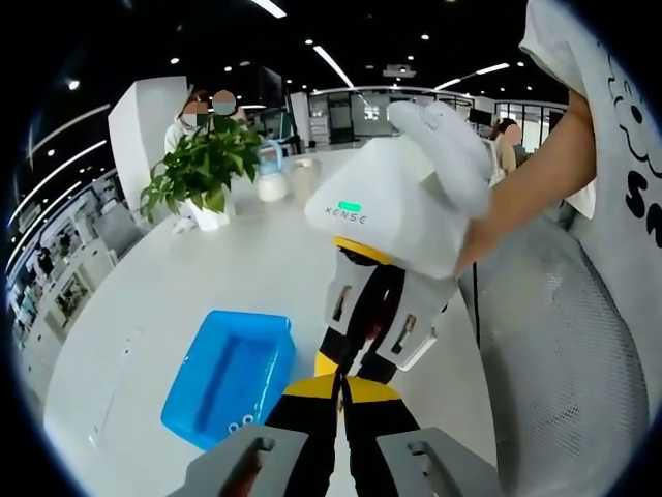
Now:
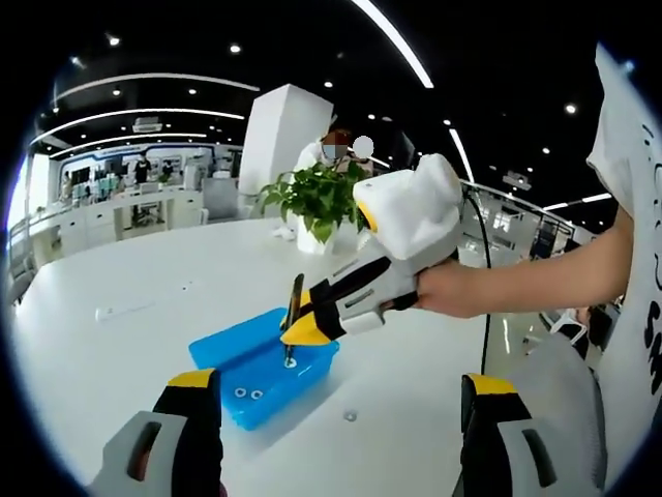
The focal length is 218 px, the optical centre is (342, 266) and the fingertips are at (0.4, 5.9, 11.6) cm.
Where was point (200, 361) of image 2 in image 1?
[180, 428]
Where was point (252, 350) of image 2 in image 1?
[214, 377]
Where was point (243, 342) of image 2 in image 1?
[201, 374]
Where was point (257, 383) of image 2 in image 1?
[242, 408]
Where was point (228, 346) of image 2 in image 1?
[191, 391]
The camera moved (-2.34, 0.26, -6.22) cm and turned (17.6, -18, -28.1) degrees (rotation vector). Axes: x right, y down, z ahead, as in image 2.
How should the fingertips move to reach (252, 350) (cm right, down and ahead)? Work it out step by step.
Same point in image 1: (214, 377)
Lens distortion: too large to triangulate
Depth by eye ≈ 29.4 cm
Right of the camera ≈ -13.6 cm
Down from the camera ≈ 12.7 cm
From the fingertips = (right, down, depth) - fingertips = (-13.6, 12.7, 29.4) - (0.4, 5.9, 11.6) = (-14.0, 6.8, 17.8) cm
Is that point where the fingertips would close? no
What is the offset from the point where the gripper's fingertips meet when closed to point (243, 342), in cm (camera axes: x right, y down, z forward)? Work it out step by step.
Same point in image 1: (201, 374)
Lens distortion: too large to triangulate
Depth by eye ≈ 28.3 cm
Right of the camera ≈ -14.5 cm
Down from the camera ≈ 11.1 cm
From the fingertips = (right, down, depth) - fingertips = (-14.5, 11.1, 28.3) - (0.4, 5.9, 11.6) = (-14.9, 5.2, 16.7) cm
Is that point where the fingertips would close? no
